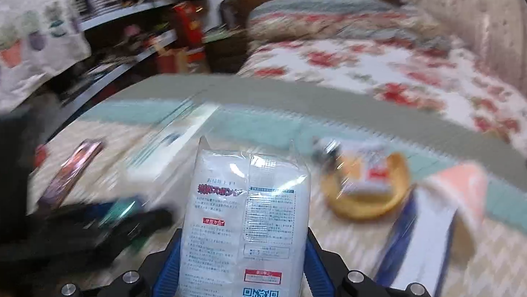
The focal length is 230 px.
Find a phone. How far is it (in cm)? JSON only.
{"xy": [71, 168], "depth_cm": 31.1}
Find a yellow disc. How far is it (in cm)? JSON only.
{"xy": [366, 201], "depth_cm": 17.3}
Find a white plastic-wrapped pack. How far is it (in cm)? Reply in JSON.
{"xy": [246, 237], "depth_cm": 10.3}
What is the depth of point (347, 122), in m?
0.29
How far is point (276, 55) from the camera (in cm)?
86.4
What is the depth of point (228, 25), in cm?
177.2
